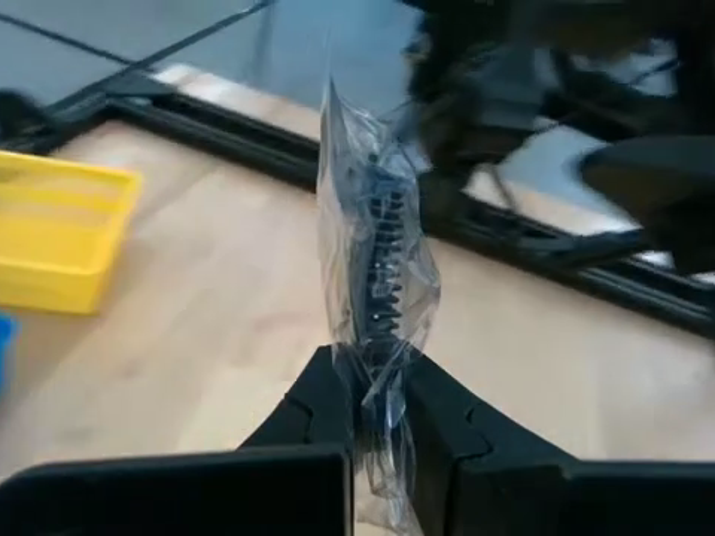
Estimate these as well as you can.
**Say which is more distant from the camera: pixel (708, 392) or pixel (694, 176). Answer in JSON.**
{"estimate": "pixel (708, 392)"}

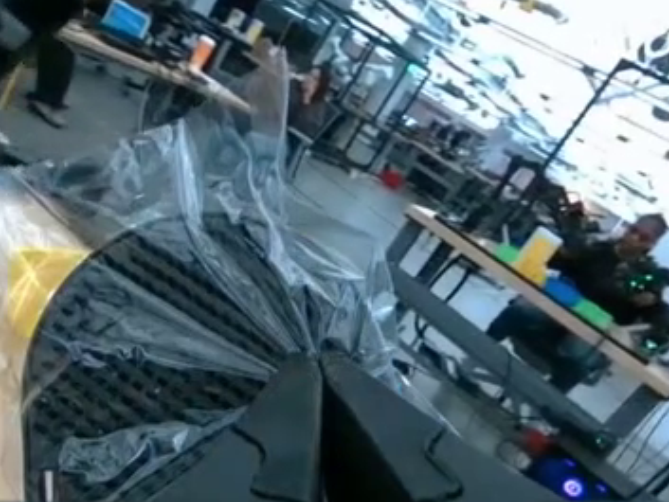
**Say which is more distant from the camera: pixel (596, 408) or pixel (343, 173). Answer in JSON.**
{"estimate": "pixel (343, 173)"}

